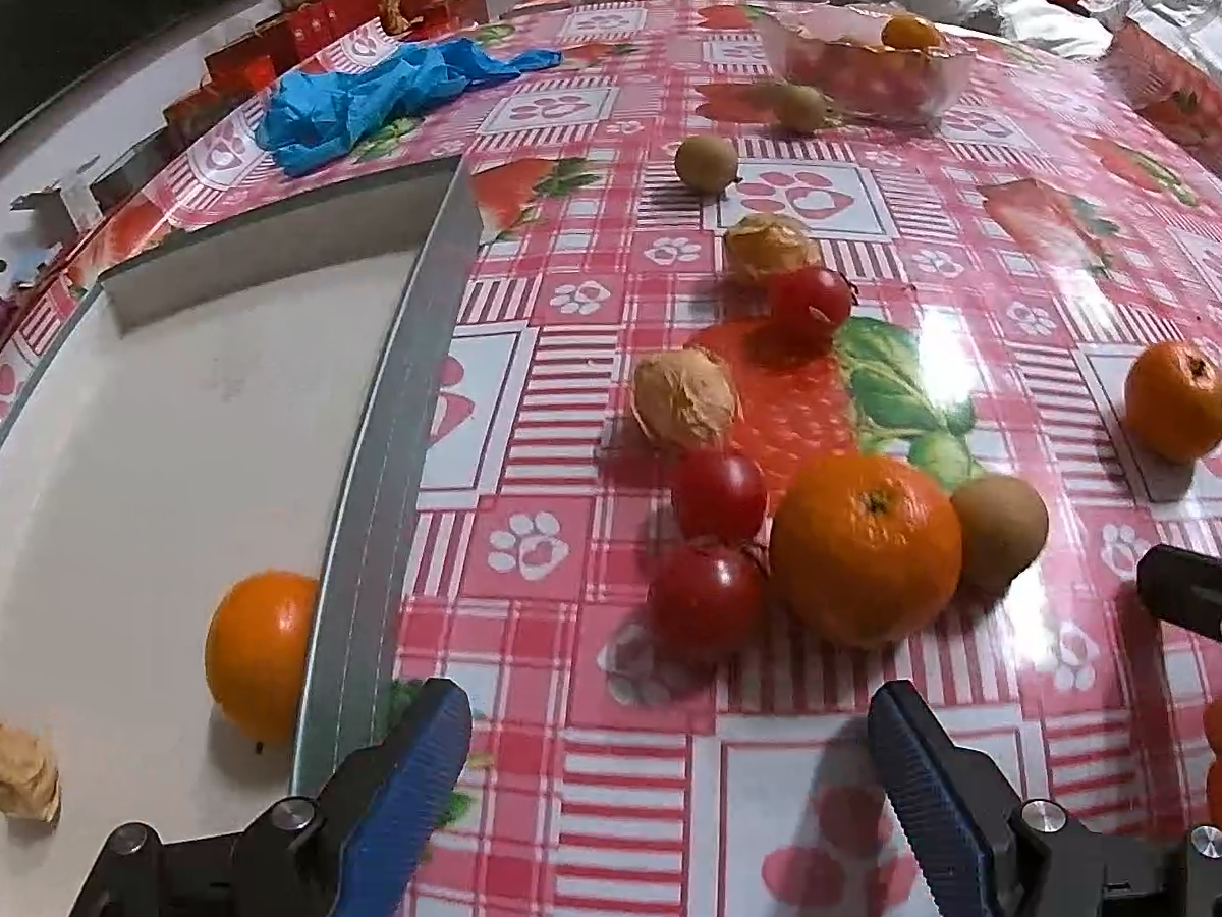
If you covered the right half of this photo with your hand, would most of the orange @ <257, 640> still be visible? yes
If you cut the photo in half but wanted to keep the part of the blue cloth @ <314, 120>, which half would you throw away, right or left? right
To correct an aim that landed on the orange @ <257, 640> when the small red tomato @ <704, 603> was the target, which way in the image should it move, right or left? right
